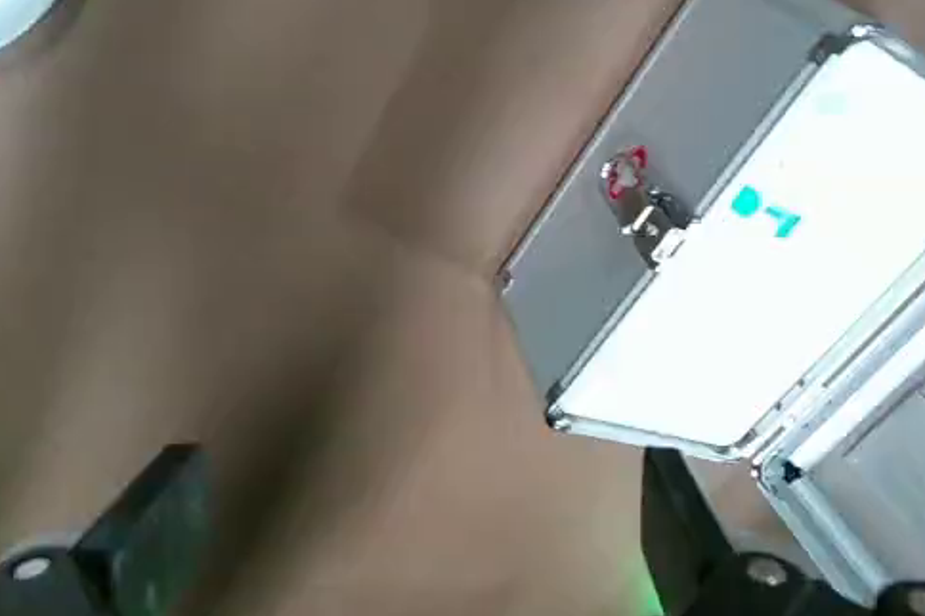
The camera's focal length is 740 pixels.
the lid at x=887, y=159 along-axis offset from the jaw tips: 0.210 metres
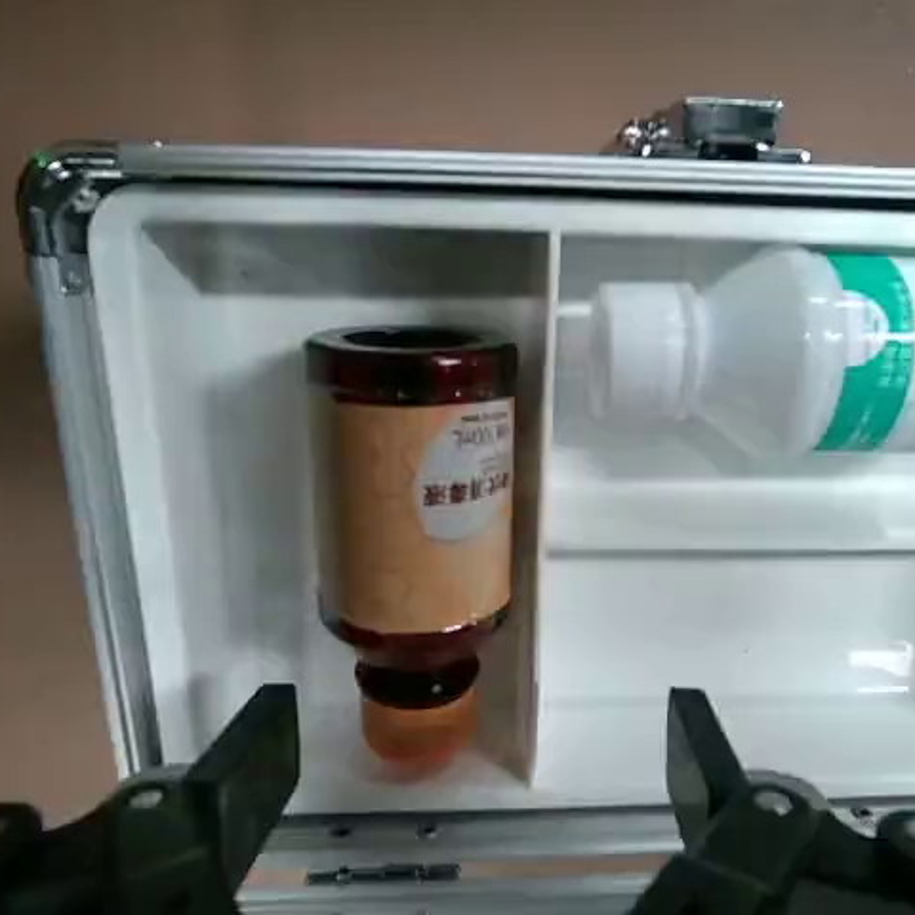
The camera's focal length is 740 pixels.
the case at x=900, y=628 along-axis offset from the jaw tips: 0.060 metres
